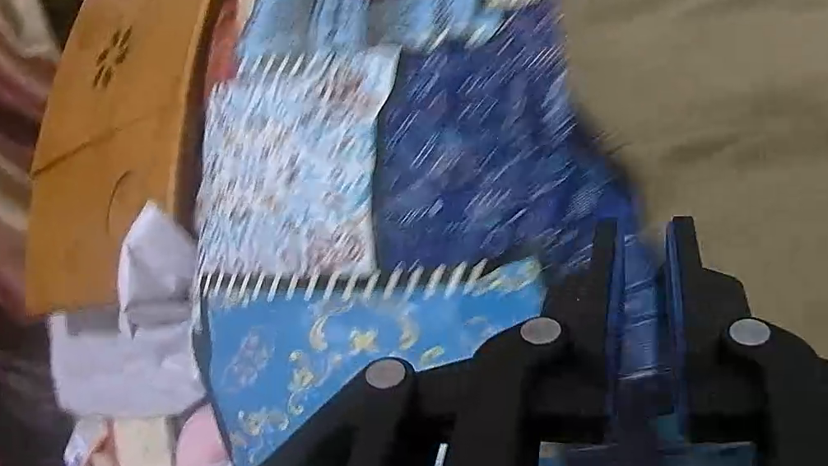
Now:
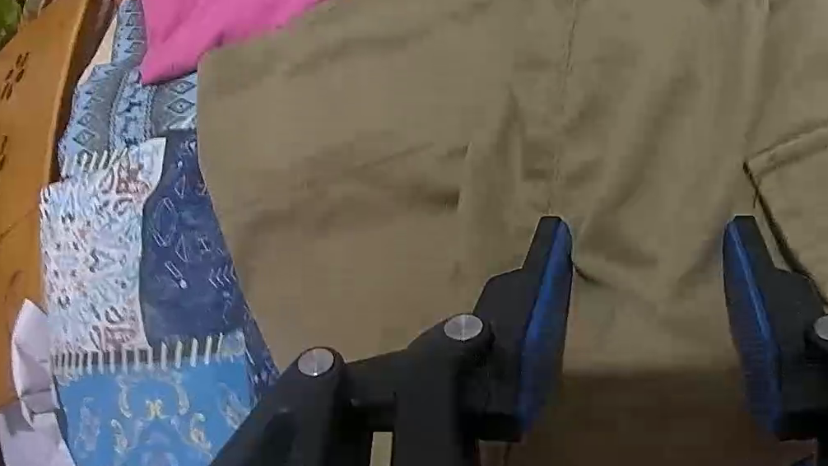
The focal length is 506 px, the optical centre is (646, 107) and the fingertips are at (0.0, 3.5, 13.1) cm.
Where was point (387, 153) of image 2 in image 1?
[824, 100]
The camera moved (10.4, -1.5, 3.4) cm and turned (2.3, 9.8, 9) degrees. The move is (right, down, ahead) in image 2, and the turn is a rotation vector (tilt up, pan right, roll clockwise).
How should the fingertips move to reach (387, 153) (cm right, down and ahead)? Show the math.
Same point in image 1: (824, 100)
Lens distortion: too large to triangulate
Estimated depth ≈ 12.9 cm
Right of the camera ≈ -7.3 cm
Down from the camera ≈ 1.3 cm
From the fingertips = (right, down, depth) - fingertips = (-7.3, 1.3, 12.9) - (0.0, 3.5, 13.1) = (-7.3, -2.2, -0.2) cm
Would the fingertips close on that exact spot? no
